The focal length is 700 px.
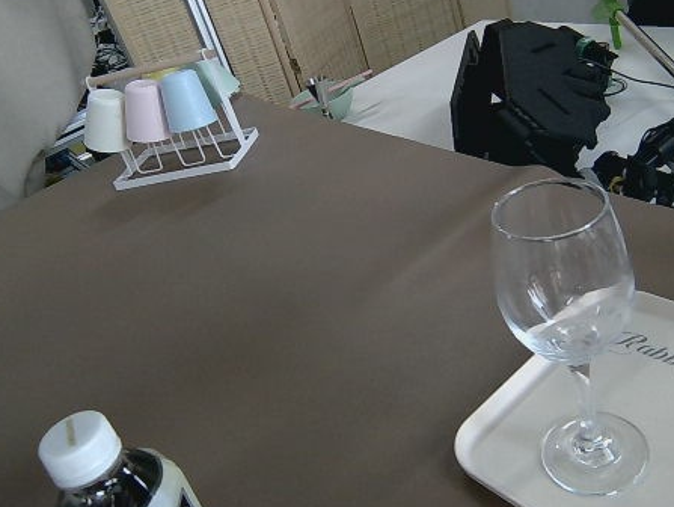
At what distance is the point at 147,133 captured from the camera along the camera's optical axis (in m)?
1.103

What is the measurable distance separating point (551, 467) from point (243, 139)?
82.9 cm

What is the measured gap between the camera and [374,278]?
73.5 centimetres

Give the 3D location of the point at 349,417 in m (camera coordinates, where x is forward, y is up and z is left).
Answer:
(0.575, -0.134, -0.010)

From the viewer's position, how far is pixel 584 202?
382 millimetres

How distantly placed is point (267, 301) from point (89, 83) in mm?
613

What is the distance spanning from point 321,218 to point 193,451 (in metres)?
0.367

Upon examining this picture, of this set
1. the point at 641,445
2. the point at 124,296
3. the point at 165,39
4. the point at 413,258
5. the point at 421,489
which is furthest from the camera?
the point at 165,39

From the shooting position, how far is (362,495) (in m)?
0.507

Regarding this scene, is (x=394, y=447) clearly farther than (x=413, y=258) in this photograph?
No

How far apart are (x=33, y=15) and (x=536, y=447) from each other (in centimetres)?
169.6

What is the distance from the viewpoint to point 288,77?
194.0cm

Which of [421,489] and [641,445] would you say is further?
[421,489]

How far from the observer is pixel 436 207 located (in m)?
0.814

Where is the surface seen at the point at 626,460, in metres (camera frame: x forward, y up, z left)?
(0.455, -0.137, -0.191)

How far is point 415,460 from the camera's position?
0.517 metres

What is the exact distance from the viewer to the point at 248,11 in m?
1.832

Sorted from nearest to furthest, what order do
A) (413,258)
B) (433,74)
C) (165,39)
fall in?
(413,258)
(433,74)
(165,39)

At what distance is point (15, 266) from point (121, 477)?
83.9cm

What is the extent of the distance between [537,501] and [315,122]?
838 millimetres

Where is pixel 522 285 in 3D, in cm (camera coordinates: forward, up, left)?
(37.6, -1.8, -10.1)

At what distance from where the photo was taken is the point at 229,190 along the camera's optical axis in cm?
104.8

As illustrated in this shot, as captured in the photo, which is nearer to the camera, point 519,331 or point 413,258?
point 519,331
